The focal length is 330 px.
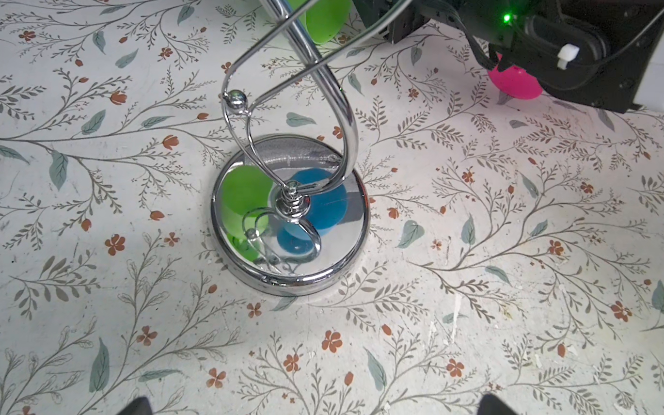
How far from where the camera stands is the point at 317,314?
271mm

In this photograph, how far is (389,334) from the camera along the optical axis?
274 millimetres

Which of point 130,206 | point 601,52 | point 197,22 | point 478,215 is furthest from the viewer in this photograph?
point 197,22

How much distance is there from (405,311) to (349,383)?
0.07 meters

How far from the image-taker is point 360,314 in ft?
0.91

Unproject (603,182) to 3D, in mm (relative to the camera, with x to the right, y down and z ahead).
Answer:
(304, -25, 387)

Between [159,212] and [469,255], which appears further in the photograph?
[469,255]

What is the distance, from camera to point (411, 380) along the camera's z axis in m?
0.26

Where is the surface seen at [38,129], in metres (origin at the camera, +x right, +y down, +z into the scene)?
(-0.280, -0.069, 0.299)

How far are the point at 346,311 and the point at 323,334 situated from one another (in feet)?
0.09

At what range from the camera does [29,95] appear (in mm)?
313

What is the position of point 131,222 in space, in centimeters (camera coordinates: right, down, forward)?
(-17.7, 1.3, 27.7)

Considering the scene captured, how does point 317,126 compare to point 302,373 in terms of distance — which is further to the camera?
point 317,126

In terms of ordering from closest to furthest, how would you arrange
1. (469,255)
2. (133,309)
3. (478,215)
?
(133,309), (469,255), (478,215)

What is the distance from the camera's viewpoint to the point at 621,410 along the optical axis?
10.99 inches

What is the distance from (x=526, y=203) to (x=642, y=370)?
166mm

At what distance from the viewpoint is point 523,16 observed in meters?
0.24

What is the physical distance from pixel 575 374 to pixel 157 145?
1.402 feet

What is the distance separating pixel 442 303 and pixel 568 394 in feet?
0.40

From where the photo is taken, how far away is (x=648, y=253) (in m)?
0.35

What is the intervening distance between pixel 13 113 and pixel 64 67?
6.7 centimetres

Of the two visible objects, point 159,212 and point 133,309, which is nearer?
point 133,309

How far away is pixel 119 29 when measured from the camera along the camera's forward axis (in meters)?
0.37
